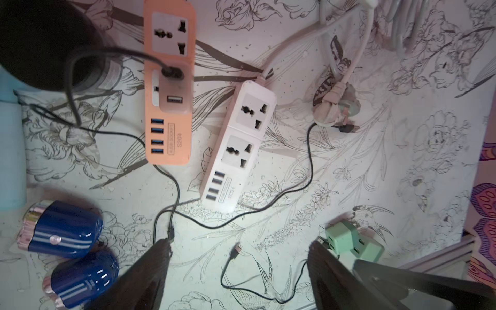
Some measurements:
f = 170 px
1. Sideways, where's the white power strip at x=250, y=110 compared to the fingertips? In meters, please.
Right 0.013m.
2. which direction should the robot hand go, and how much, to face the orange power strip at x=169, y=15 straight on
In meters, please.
Left 0.068m and up 0.123m.
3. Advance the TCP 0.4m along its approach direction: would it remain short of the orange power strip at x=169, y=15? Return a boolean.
False
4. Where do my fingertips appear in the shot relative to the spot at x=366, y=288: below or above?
Above.
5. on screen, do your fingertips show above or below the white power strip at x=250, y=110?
Below.
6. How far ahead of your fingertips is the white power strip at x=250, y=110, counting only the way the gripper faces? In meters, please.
Approximately 0.149m.
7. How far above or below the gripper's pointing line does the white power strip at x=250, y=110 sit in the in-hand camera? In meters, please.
Up 0.034m.
